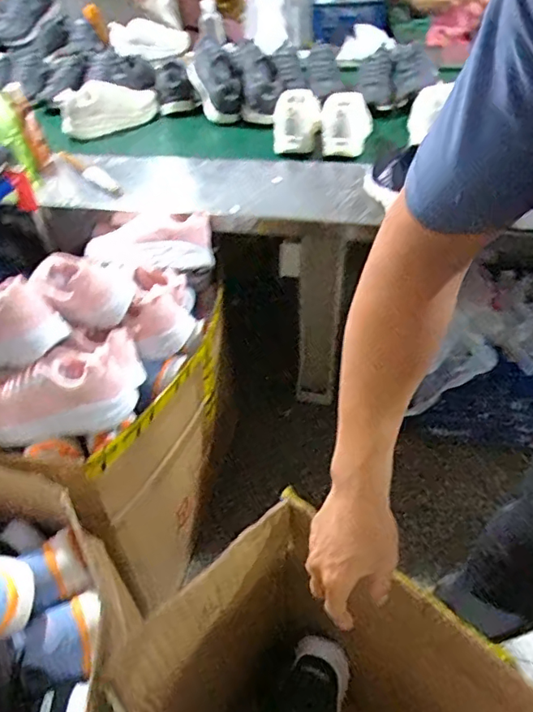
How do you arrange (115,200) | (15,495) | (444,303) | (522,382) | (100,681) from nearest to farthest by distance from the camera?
(444,303), (100,681), (15,495), (115,200), (522,382)

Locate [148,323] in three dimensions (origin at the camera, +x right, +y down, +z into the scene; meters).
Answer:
(-0.190, -0.052, 0.833)

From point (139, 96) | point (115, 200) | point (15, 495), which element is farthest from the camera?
point (139, 96)

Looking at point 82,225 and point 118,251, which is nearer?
point 118,251

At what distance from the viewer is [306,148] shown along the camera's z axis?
1.170 m

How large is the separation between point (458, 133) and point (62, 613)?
2.253ft

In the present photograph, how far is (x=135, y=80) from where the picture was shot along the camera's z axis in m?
1.561

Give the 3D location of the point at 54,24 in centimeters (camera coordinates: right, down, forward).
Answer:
(-94.5, -147.8, 229.1)

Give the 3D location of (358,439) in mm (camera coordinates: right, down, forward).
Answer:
(77, 70, 434)

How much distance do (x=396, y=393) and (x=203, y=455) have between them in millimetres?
717

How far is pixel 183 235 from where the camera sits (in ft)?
3.060

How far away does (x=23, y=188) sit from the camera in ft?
3.472

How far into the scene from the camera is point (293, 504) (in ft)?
2.146

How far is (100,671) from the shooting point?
53.2 cm

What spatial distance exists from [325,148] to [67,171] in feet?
2.022

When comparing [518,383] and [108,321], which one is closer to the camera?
[108,321]

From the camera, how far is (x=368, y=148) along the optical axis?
1.208 metres

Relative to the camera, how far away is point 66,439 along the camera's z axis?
0.759 metres

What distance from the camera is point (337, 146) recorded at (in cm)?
112.4

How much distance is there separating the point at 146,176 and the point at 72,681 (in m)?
0.948

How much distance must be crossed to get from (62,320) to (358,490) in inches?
21.37

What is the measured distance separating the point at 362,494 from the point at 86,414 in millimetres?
457
